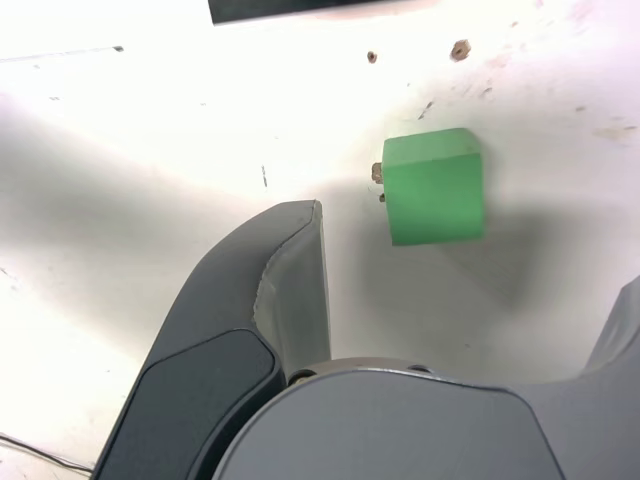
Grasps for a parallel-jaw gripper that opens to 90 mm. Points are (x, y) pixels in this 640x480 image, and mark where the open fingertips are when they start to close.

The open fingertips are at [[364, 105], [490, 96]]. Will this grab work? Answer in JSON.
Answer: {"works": false, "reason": "slips"}

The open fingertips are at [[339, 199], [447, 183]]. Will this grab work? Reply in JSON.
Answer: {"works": false, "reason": "finger_hits_object"}

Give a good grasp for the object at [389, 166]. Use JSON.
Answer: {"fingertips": [[365, 186], [497, 167]]}

